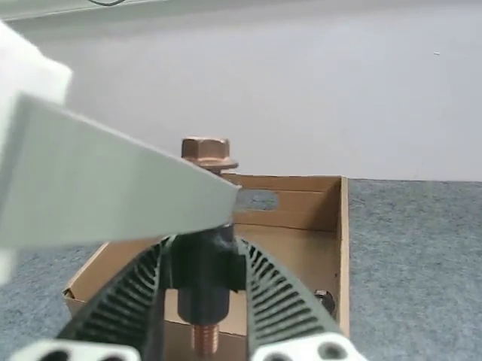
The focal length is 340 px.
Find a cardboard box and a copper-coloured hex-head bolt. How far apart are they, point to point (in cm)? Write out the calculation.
Cardboard box: at (303, 232), depth ≈ 37.9 cm
Copper-coloured hex-head bolt: at (208, 153), depth ≈ 10.6 cm
Difference across the image ≈ 10.1 cm
Depth difference = 37.9 - 10.6 = 27.3 cm
Straight-line distance = √(difference across the image² + depth difference²) = √(10.1² + 27.3²) = 29.1 cm
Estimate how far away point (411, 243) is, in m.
0.353
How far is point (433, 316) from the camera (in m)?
0.270
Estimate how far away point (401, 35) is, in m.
0.387
